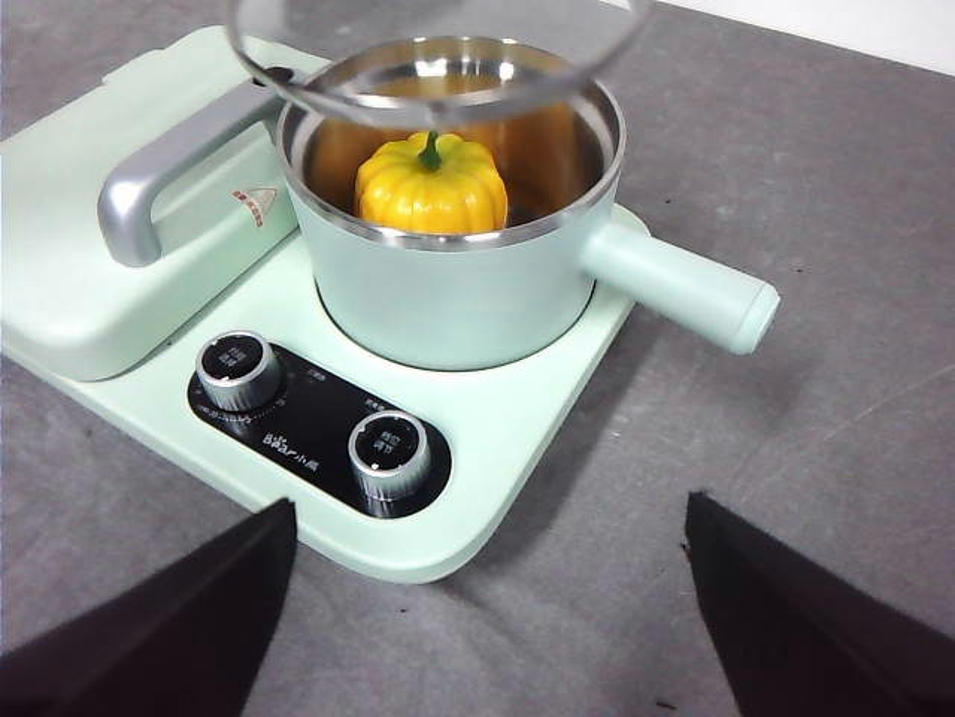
Figure out the three-component gripper-frame offset to the lid seen at (x=420, y=63). To get to the lid seen at (x=420, y=63): 0.037 metres left, 0.087 metres up and 0.283 metres forward.
Verify: TCP axis passes within 0.027 metres of the glossy yellow pumpkin seen at (x=429, y=182). (Y/N) N
How much approach distance remains between the fingertips and the glossy yellow pumpkin seen at (x=429, y=182)? That'd be 0.242 metres.
